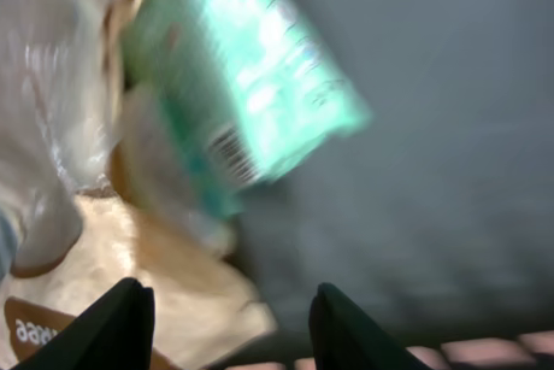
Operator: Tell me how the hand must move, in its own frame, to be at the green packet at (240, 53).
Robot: 5 millimeters right, 41 millimeters up and 97 millimeters forward
